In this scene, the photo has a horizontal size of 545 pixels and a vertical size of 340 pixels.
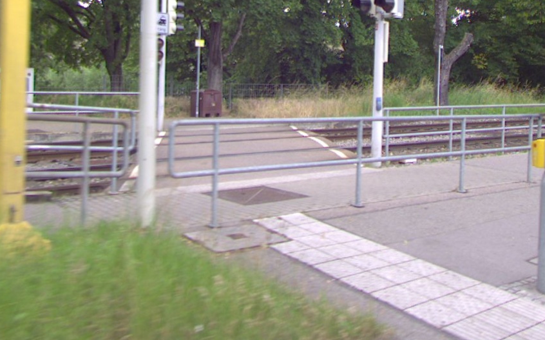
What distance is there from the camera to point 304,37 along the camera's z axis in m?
26.7

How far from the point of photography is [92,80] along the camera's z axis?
6228cm

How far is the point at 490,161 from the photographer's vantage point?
1071cm

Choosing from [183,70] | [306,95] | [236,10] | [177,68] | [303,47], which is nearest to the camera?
[236,10]

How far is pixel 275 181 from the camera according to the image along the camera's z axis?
828 centimetres

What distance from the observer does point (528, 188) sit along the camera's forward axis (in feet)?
26.5

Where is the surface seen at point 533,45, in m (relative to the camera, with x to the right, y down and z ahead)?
(12.90, -5.90, 31.06)

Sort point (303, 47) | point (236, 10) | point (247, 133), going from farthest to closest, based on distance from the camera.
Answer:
point (303, 47) > point (236, 10) > point (247, 133)

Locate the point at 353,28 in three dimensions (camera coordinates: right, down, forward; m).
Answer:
(3.65, -6.12, 28.18)

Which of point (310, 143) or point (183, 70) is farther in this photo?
point (183, 70)

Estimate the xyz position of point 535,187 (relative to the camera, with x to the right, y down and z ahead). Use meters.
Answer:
(3.38, 0.20, 8.31)

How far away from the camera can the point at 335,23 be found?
86.1 feet

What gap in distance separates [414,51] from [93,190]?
2465cm

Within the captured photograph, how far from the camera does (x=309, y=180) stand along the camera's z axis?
27.7 feet

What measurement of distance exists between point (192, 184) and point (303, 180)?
56.8 inches

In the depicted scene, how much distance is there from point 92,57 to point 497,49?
19688 mm

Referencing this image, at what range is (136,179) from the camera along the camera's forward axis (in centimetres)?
853

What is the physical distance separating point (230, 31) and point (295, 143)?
48.4 ft

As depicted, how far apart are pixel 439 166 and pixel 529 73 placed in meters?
31.9

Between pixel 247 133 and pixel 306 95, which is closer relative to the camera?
pixel 247 133

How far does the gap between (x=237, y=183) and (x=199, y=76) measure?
12.7 m

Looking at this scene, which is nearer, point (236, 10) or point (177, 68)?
point (236, 10)

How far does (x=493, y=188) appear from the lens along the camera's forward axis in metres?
8.04
